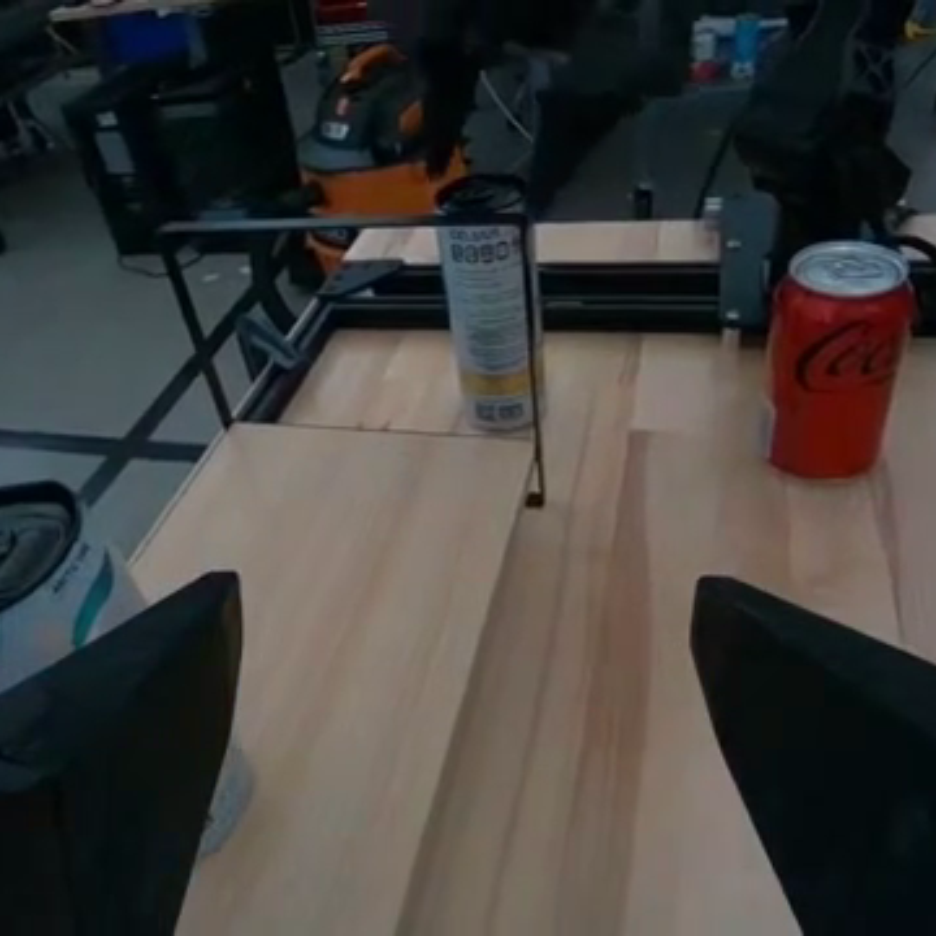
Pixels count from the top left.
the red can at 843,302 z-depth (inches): 16
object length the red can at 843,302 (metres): 0.13
